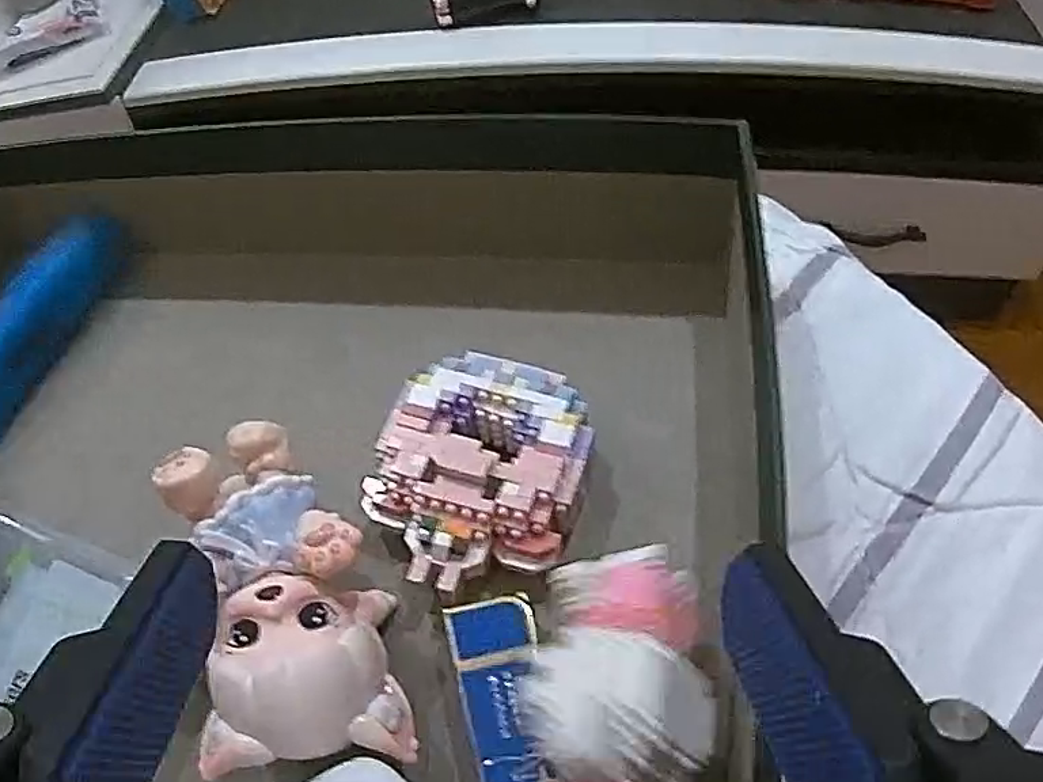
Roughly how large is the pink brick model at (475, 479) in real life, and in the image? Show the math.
Physical size ≈ 6.0 cm
Edge pixels: (437, 588), (517, 363)
Size in the image = √((517 − 437)² + (588 − 363)²) = 239 px
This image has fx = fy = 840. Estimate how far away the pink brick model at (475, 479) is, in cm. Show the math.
Distance = focal length × physical size / size in the image = 840 × 6.0 / 239 = 21.1 cm
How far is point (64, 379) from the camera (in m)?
0.263
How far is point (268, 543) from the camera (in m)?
0.176
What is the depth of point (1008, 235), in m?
0.933
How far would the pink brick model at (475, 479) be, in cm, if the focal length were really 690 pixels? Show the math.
Distance = focal length × physical size / size in the image = 690 × 6.0 / 239 = 17.3 cm
